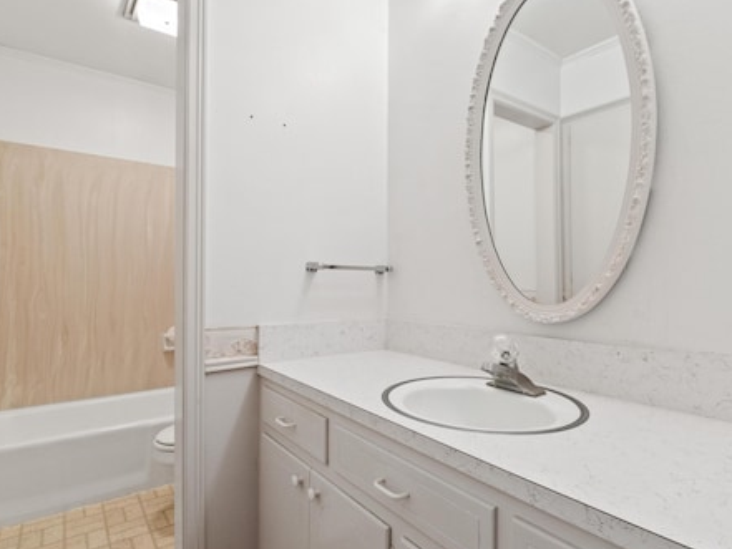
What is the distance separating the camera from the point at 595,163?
3.80 feet

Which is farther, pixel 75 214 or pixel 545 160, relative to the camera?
pixel 75 214

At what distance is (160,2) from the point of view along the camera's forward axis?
2.05 meters

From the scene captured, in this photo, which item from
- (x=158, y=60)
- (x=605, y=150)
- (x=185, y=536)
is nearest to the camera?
(x=605, y=150)

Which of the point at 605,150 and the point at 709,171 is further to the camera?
the point at 605,150

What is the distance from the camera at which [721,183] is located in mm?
931

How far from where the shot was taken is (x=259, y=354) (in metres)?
1.47

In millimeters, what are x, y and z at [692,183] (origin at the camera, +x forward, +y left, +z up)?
(973, -744, 207)

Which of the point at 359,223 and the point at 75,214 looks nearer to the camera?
the point at 359,223

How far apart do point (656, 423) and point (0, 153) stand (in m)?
3.24

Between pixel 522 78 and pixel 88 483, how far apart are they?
263cm

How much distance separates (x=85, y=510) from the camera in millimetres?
2056

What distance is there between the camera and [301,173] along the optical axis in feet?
5.26

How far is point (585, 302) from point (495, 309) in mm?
310

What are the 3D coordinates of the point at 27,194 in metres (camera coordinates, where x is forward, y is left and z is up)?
(2.48, 1.98, 0.46)

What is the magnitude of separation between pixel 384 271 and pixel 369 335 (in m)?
0.28

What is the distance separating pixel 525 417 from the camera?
3.65 ft

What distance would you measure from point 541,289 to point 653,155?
0.44m

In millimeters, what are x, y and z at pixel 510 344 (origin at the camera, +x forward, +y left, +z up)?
(1192, -406, -197)

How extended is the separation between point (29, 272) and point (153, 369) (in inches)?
36.0

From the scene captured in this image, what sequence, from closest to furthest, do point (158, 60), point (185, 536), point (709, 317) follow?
point (709, 317) → point (185, 536) → point (158, 60)

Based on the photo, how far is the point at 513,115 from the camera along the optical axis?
1.37m

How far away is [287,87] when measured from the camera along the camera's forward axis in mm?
1572
